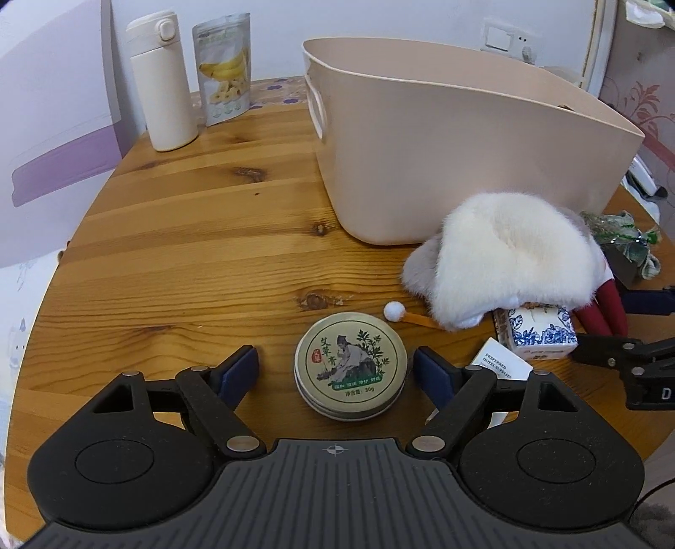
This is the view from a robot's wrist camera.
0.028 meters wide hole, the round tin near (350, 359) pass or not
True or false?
false
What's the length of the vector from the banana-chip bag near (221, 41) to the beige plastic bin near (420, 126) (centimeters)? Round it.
Around 35 centimeters, point to point.
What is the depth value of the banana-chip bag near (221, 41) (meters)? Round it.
It's about 0.31 meters away.
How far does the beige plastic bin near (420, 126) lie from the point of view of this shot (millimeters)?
It's about 137 millimeters away.
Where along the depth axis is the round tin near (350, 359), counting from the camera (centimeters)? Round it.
14 centimeters from the camera.
